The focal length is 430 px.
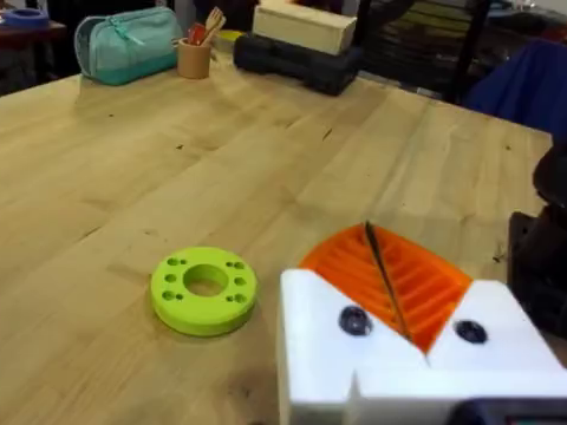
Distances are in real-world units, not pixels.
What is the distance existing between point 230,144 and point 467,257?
34.6cm

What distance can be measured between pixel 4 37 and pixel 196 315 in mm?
1026

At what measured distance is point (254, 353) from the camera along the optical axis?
1.090 ft

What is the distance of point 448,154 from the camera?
73.3 cm

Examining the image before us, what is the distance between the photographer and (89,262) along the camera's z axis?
379mm

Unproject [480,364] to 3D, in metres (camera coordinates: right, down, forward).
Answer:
(0.048, 0.037, 0.108)

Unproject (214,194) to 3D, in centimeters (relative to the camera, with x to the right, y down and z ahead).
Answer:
(-8.2, -2.2, 50.7)

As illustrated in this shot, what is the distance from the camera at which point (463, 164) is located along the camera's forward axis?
70.6cm

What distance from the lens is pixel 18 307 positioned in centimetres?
32.6

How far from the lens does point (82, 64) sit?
72.6 cm

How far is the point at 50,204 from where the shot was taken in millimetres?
436

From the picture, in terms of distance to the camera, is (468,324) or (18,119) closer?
(468,324)

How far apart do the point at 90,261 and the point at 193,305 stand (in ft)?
0.38

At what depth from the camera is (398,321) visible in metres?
0.12

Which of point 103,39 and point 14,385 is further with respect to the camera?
point 103,39

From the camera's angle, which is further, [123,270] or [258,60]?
[258,60]

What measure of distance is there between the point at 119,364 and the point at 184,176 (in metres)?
0.27

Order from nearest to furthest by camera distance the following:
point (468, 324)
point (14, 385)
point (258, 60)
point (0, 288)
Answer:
point (468, 324) < point (14, 385) < point (0, 288) < point (258, 60)

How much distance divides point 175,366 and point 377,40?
1583 millimetres

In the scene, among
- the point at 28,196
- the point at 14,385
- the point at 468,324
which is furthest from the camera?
the point at 28,196

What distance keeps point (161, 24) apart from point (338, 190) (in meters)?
0.51

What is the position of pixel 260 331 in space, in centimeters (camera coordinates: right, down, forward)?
(-1.9, 9.8, 35.2)

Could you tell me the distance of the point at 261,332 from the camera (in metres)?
0.35
